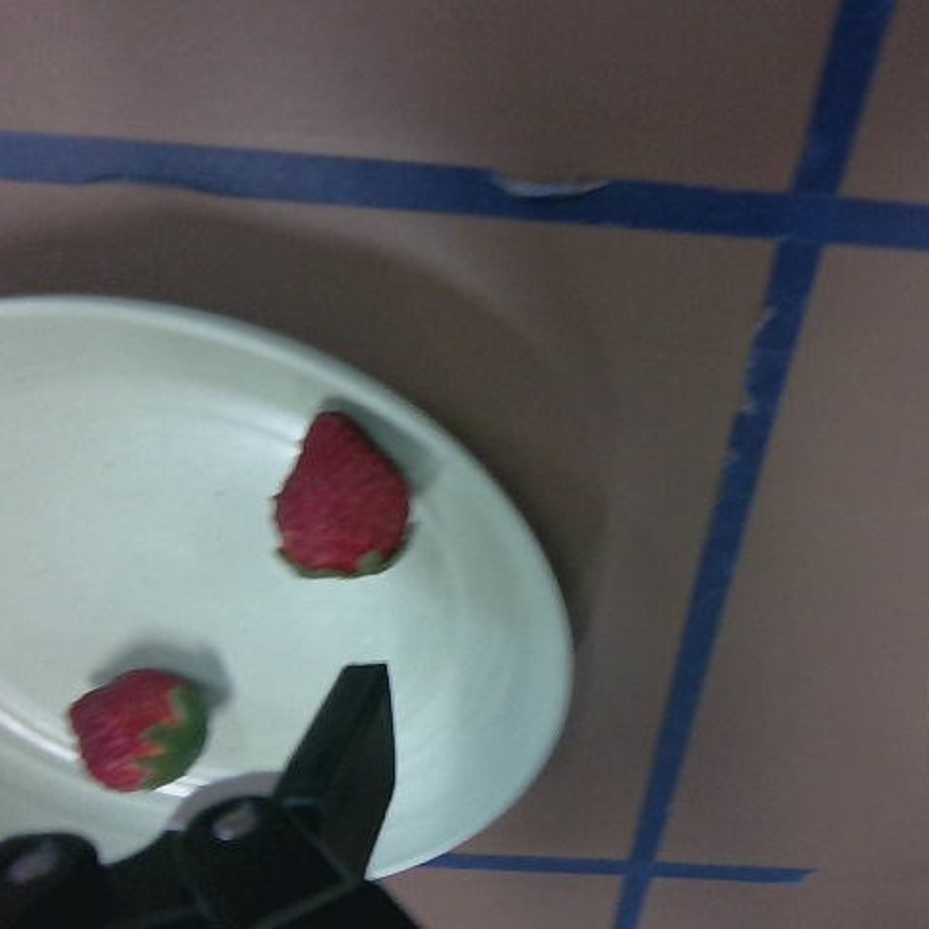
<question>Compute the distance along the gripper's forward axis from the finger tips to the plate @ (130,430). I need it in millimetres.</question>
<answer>40</answer>
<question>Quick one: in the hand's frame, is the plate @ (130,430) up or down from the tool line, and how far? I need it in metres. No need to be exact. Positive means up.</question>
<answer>0.04</answer>
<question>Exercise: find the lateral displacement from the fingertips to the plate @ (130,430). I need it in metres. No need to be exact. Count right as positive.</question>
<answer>-0.11</answer>
